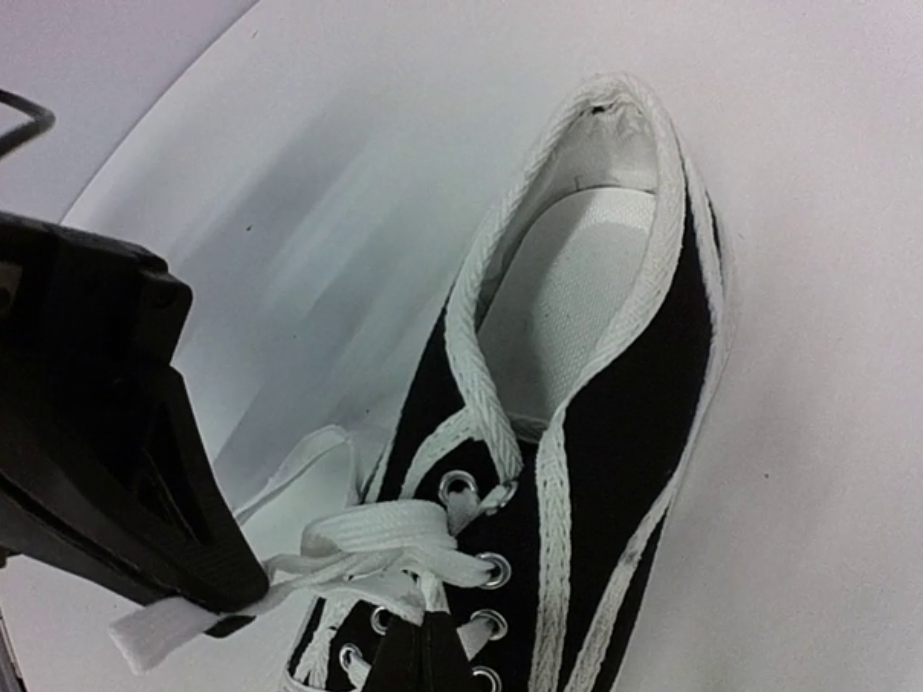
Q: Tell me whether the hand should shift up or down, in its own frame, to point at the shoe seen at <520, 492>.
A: up
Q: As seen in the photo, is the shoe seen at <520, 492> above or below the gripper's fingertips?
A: above
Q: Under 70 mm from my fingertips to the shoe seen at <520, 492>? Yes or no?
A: yes
